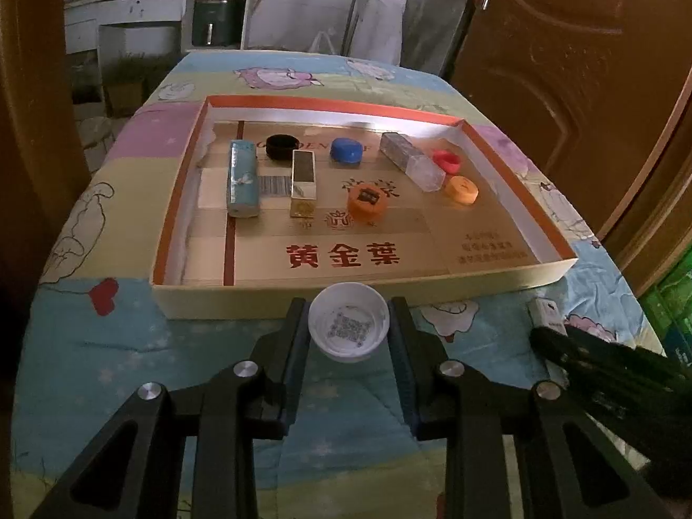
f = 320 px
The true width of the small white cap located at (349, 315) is 3 centimetres.
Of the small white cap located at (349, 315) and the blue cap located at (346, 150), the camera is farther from the blue cap.
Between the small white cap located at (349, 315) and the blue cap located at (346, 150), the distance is 20 centimetres.
